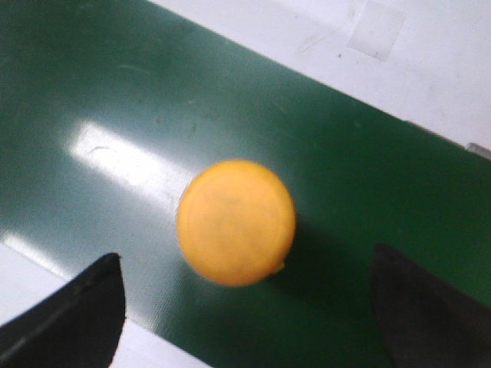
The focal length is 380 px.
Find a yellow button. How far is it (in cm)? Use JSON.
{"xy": [235, 212], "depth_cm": 11.5}
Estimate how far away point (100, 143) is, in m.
0.199
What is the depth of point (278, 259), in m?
0.114
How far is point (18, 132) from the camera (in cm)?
20.1
